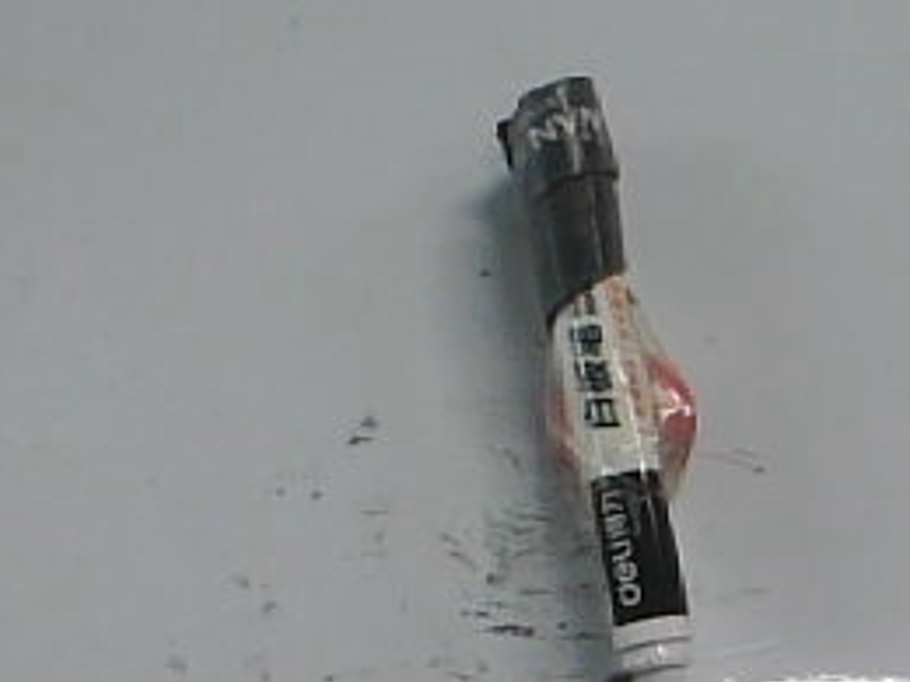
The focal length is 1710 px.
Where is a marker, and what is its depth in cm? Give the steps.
Position in the image: (621, 403)
Opposite edges: (526, 97), (689, 640)
Apparent size = √((689 − 526)² + (640 − 97)²) = 567 px
True size ≈ 10.9 cm
Depth = focal length × true size / apparent size = 1710 × 10.9 / 567 = 32.9 cm
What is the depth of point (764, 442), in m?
0.347
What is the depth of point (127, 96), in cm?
36.3
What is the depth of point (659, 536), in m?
0.315
